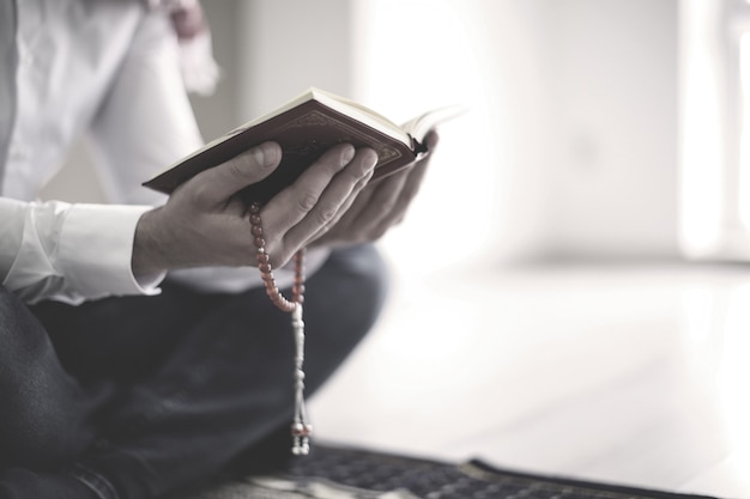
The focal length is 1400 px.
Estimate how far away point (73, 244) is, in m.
0.973
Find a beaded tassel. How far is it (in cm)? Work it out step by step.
Position in the image: (296, 323)
Opposite edges: (255, 204), (308, 452)
Span in the image = √((308 - 255)² + (452 - 204)²) = 254 px
Actual span ≈ 18.7 cm
Distance = focal length · actual span / span in the image = 1400 · 18.7 / 254 = 103.1 cm
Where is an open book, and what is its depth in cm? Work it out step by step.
Position in the image: (309, 141)
Opposite edges: (144, 184), (463, 110)
Span in the image = √((463 - 144)² + (184 - 110)²) = 327 px
Actual span ≈ 21.1 cm
Distance = focal length · actual span / span in the image = 1400 · 21.1 / 327 = 90.3 cm
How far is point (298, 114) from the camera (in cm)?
86.7
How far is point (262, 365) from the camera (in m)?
1.154
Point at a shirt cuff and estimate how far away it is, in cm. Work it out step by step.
Position in the image: (102, 250)
Opposite edges: (82, 204), (121, 293)
Span in the image = √((121 - 82)² + (293 - 204)²) = 97 px
Actual span ≈ 6.8 cm
Distance = focal length · actual span / span in the image = 1400 · 6.8 / 97 = 98.1 cm
